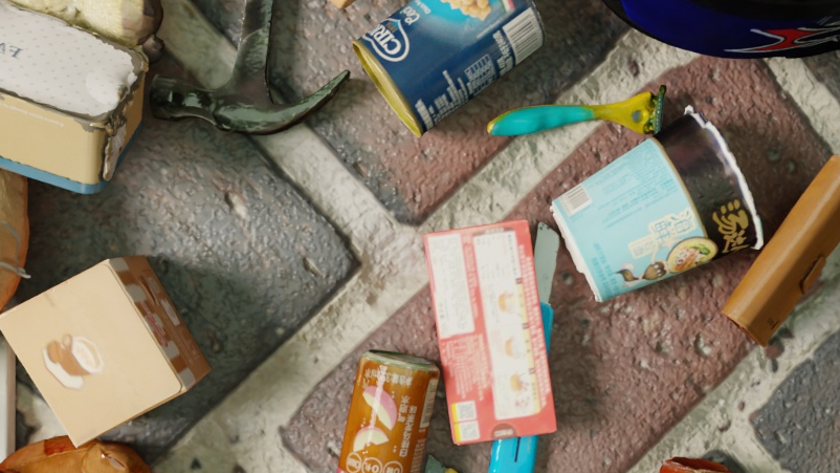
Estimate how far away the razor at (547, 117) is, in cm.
68.7
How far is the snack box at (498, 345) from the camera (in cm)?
68.6
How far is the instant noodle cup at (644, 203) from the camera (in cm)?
67.2
